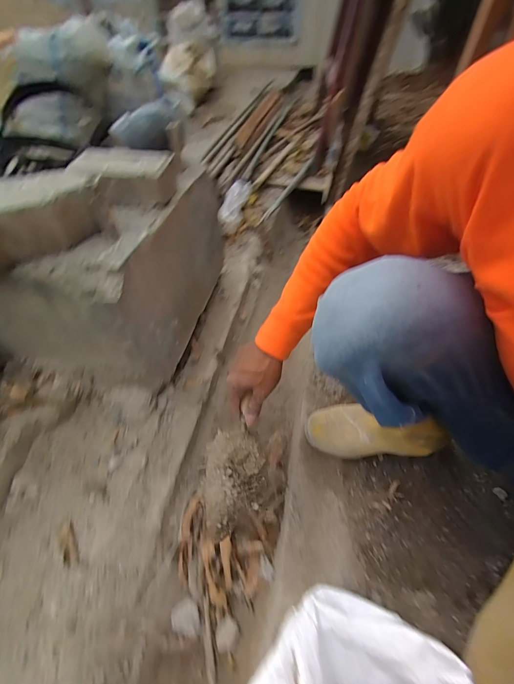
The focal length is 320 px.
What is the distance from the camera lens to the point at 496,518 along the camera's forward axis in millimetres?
504

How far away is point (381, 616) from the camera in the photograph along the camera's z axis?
0.364m

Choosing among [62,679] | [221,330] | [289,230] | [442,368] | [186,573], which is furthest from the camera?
[289,230]

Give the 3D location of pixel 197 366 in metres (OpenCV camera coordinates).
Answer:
(-0.145, 0.059, 0.777)

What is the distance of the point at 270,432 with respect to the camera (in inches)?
32.74

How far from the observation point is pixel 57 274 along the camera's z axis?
1.521ft

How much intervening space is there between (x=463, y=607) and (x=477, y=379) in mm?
383

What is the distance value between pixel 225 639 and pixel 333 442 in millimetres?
383

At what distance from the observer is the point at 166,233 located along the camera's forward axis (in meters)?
0.612

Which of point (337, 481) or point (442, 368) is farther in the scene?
point (337, 481)

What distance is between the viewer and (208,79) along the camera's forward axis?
7.260 ft

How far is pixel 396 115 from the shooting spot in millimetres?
2071

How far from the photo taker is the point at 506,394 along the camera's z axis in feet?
0.986

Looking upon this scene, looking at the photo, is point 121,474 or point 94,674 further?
point 121,474

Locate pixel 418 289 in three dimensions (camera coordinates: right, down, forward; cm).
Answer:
(12.1, -3.9, 23.7)

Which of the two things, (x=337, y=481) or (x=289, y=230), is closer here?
(x=337, y=481)

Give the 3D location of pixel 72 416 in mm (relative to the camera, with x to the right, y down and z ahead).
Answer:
(-359, 146, 618)

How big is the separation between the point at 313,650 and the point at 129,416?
1.531ft

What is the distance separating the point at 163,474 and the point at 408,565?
43.5cm

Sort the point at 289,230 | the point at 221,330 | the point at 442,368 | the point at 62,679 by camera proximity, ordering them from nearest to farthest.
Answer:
the point at 442,368 → the point at 62,679 → the point at 221,330 → the point at 289,230

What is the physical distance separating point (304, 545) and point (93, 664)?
33.7 centimetres

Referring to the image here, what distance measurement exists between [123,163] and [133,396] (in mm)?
442

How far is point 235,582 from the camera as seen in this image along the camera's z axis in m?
0.594
